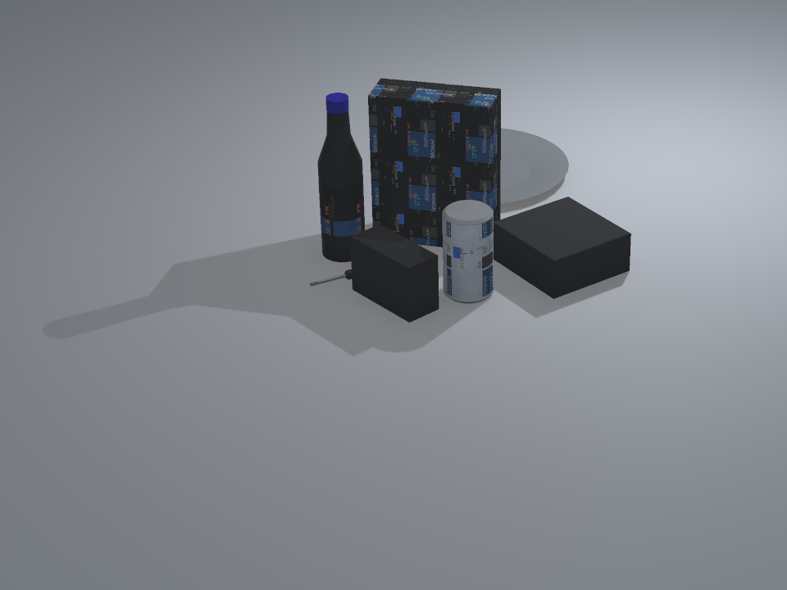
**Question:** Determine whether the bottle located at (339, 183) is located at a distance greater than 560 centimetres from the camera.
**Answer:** no

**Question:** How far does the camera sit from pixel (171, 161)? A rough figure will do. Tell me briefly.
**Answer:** That's 284 centimetres.

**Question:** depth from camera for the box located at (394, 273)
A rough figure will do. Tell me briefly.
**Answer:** It's 239 centimetres away.

